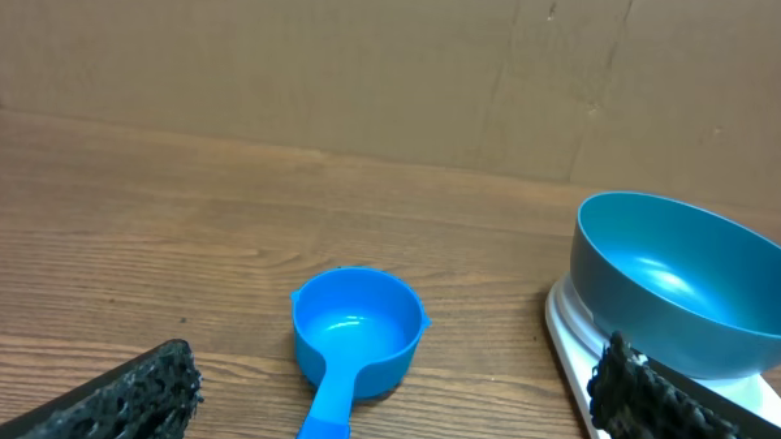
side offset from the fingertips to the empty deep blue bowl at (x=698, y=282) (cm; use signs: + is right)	25.3
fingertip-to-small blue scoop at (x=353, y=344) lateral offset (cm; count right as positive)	-3.7
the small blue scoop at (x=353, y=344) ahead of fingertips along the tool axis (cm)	16.0
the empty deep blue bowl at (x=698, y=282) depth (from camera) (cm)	36.1
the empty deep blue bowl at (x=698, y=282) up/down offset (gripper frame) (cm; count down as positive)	13.9
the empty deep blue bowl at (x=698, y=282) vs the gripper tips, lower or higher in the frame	higher
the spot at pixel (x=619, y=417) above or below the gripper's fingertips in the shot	below
